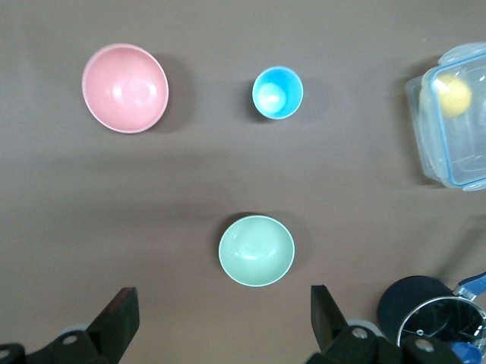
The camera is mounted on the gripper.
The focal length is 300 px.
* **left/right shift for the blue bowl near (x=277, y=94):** 71 mm right
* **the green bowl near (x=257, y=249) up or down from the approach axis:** down
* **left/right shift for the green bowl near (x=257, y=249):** 38 mm right
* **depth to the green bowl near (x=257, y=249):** 566 mm
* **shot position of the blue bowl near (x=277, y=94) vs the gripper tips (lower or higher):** higher
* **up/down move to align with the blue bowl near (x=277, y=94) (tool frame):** 172 mm up
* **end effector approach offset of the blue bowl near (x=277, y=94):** 364 mm
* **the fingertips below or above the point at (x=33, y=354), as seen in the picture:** above
